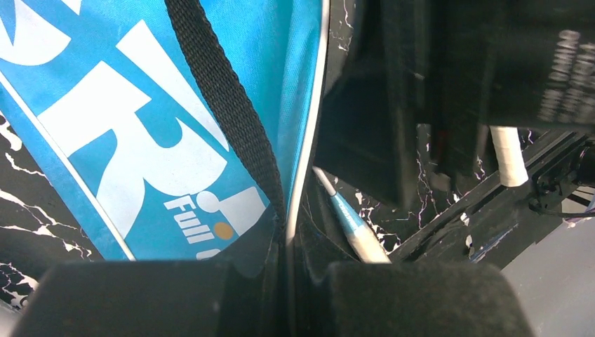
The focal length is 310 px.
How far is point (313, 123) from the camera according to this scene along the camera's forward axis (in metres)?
0.12

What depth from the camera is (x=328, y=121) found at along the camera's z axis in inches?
5.55

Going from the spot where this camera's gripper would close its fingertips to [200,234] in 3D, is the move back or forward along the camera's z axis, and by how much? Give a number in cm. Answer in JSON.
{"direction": "forward", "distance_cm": 9.3}

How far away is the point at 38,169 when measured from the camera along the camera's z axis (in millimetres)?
211

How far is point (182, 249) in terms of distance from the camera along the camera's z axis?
245mm

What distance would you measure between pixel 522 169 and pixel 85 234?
0.47 m

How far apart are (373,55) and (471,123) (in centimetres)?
4.1

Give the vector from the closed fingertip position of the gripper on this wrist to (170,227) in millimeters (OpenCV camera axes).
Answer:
(-92, 26, 86)

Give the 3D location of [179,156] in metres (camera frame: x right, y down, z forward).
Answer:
(-0.083, -0.011, 0.225)

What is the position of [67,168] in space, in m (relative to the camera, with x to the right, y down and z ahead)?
(-0.158, -0.003, 0.212)

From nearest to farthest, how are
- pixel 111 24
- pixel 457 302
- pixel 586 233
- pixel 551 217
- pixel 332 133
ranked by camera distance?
pixel 457 302 → pixel 332 133 → pixel 111 24 → pixel 551 217 → pixel 586 233

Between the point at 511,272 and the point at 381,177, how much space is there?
45.2 cm

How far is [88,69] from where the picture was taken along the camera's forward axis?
19.9 centimetres

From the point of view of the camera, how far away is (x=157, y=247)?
0.24 meters

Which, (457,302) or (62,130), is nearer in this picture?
(457,302)

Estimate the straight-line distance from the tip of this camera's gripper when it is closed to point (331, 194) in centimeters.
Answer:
15.5

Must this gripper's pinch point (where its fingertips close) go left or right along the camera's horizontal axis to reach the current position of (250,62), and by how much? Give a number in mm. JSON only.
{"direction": "left", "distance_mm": 26}

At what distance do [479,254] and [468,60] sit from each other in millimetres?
410

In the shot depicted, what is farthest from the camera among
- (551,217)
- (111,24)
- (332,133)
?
(551,217)

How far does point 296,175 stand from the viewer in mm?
112

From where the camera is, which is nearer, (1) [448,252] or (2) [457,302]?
(2) [457,302]

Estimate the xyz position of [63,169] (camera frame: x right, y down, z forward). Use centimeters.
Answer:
(-16.1, -0.2, 21.2)

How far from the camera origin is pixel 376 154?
13.2cm

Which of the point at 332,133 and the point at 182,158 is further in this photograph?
the point at 182,158

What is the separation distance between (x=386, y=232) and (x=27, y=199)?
0.33m

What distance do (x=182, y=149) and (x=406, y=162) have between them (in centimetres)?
16.3

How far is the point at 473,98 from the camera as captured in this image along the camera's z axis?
0.323 ft
